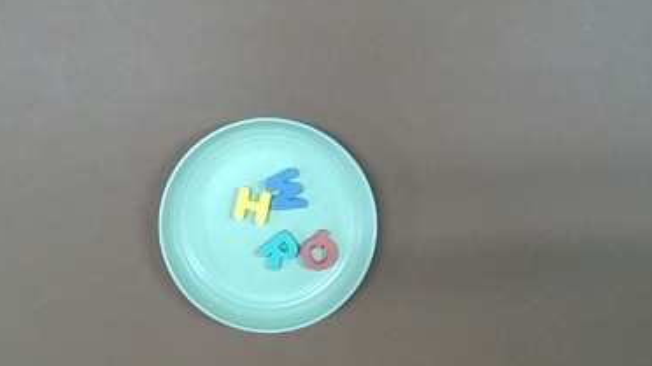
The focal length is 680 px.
Query: In the real world, how wide is the mint green plate? No need to be exact. Tell me briefly.
Result: Width-wise, the mint green plate comes in at 20 cm.
Query: Camera distance of the mint green plate? No need to be exact. Use a full sentence.
Result: The picture puts the mint green plate at a depth of 64 cm.
